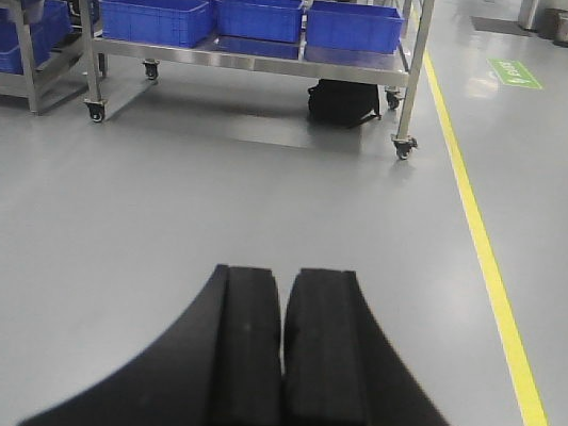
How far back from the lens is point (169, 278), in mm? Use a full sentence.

The distance from the camera to point (169, 278) is 1536 millimeters.

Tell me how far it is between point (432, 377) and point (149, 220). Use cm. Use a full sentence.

Point (432, 377) and point (149, 220) are 101 centimeters apart.

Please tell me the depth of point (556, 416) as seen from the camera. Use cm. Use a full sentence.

The range from the camera to point (556, 416) is 126 centimeters.

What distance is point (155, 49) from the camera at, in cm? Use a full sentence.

The estimated depth of point (155, 49) from the camera is 225 centimeters.

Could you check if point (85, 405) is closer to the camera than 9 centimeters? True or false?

True

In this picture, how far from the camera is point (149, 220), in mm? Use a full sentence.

Seen from the camera, point (149, 220) lies at a depth of 1780 millimeters.

